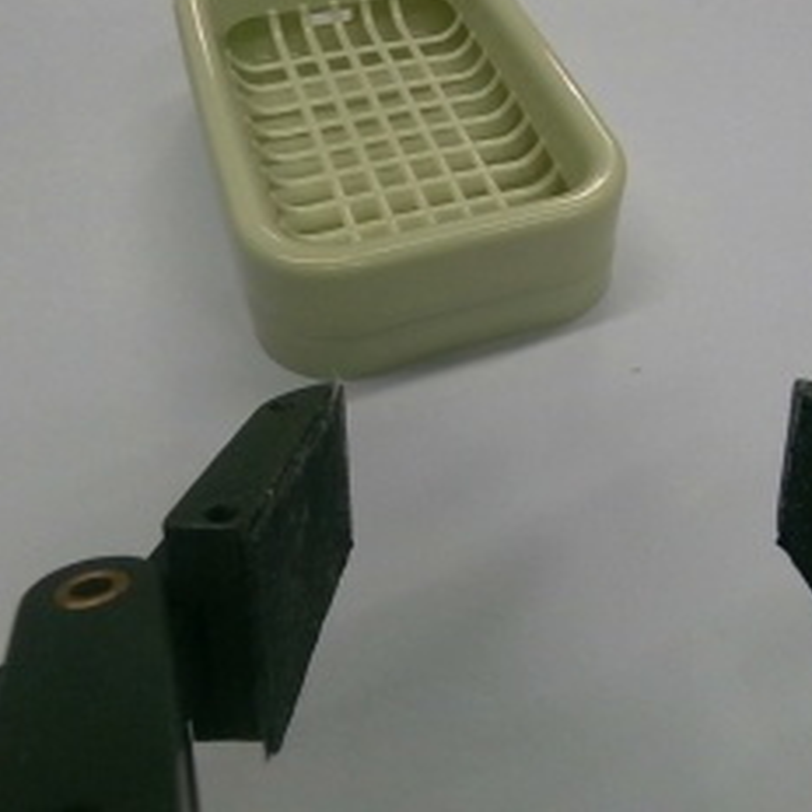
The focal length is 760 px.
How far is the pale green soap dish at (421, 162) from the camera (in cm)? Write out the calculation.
Actual size: about 8.2 cm
Edges: (226, 188), (582, 95)
Apparent size = sqrt((582 - 226)^2 + (188 - 95)^2) = 368 px
Distance from the camera = focal length * actual size / apparent size = 760 * 8.2 / 368 = 16.9 cm
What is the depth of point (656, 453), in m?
0.158
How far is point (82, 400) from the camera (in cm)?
16.0
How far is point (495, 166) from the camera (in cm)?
18.1
